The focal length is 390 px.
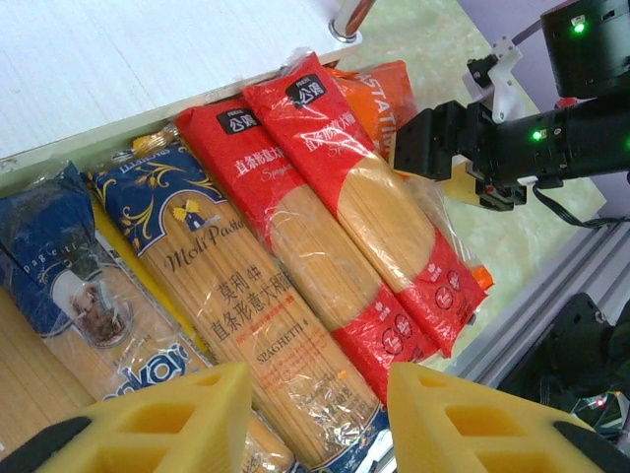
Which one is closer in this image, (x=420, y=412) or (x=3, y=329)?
(x=420, y=412)

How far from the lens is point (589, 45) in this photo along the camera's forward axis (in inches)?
9.53

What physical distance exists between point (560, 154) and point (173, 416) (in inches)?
12.33

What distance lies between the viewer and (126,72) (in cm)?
28.6

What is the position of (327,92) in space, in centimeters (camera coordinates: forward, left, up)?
(33.2, -1.1, 12.4)

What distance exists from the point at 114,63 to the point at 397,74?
274 millimetres

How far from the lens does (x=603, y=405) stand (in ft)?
1.42

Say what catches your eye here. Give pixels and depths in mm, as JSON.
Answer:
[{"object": "blue spaghetti pack", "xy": [236, 285], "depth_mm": 272}, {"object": "metal leg", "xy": [349, 20], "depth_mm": 372}]

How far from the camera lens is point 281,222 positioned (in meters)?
0.30

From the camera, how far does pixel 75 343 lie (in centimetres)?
23.3

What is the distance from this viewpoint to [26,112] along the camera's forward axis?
0.818 feet

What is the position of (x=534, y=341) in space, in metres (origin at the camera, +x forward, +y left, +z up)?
(0.431, -0.246, -0.118)

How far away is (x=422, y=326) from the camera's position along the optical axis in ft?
1.10

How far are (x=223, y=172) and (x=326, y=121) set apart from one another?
0.10 meters

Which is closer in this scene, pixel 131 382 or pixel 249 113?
pixel 131 382

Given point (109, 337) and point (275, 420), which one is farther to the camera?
point (275, 420)

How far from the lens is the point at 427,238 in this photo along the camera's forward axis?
0.36 metres

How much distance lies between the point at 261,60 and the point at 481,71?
19.8cm
